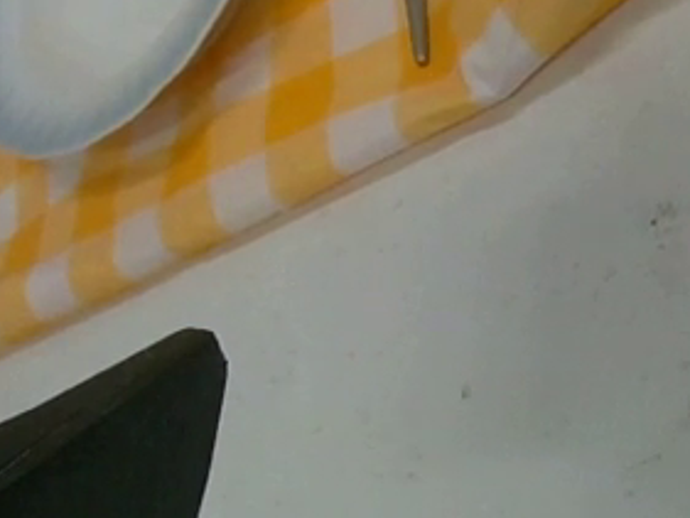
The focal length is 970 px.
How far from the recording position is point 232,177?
0.326m

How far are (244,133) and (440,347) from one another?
4.10 inches

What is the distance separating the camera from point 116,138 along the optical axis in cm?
38.5

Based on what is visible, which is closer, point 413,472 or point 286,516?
point 413,472

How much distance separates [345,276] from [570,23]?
105mm

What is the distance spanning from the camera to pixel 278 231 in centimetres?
32.9

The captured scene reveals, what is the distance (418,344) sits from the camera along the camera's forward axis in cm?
27.9

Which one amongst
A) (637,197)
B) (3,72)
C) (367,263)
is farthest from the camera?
(3,72)

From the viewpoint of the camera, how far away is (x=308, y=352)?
308mm

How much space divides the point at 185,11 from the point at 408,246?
129 millimetres

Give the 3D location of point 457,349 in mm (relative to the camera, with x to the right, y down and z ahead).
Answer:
(32, 25, 269)

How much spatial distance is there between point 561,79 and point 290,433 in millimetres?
135

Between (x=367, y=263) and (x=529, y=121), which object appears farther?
(x=367, y=263)

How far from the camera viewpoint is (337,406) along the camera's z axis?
295 millimetres

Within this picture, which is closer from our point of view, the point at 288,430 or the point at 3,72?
the point at 288,430

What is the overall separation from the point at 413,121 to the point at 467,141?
0.017 metres

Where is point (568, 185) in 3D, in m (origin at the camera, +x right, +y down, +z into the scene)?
(0.060, -0.020, 0.256)

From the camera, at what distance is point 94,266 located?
1.212ft

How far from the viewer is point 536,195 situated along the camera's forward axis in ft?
0.860

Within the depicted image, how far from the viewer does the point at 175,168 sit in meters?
0.351

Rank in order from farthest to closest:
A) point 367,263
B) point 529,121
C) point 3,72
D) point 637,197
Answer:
point 3,72 > point 367,263 > point 529,121 > point 637,197

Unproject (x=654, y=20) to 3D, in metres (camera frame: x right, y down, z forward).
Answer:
(0.082, -0.064, 0.247)

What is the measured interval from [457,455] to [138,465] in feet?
0.500
